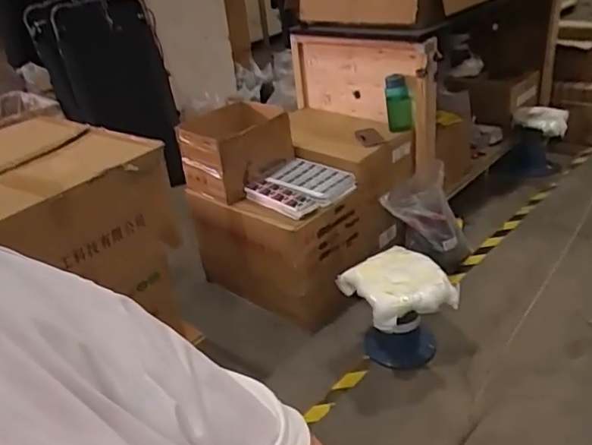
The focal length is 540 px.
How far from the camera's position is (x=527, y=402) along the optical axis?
1656 mm

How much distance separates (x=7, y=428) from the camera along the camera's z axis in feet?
0.594

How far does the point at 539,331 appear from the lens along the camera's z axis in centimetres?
187.8

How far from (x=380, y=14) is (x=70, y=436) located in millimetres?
2005

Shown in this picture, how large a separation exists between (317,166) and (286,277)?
0.449 meters

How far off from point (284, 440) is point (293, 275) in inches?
59.26

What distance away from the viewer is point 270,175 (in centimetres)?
203.5

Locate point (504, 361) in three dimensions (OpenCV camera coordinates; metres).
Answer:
(0.684, 0.454, 1.784)

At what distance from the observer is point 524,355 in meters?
1.794

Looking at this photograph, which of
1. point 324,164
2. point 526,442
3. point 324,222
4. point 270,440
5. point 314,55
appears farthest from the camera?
point 314,55

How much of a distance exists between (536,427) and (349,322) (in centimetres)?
69.7

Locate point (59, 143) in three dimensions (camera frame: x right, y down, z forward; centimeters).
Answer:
(-64.5, -21.6, 148.4)

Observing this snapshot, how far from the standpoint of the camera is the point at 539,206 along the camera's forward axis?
251.8 centimetres

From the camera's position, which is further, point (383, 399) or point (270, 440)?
point (383, 399)

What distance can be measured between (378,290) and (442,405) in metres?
0.402

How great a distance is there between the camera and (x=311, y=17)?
219.6 centimetres

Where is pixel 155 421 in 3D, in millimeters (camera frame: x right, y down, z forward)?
(-61, 86, 235)

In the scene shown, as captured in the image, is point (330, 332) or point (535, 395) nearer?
point (535, 395)

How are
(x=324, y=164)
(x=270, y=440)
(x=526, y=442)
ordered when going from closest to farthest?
(x=270, y=440) → (x=526, y=442) → (x=324, y=164)

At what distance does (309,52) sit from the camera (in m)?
2.368

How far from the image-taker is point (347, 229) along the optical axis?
1.995m

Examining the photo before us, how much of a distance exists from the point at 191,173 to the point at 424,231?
0.923 metres

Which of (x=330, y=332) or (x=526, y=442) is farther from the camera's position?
(x=330, y=332)
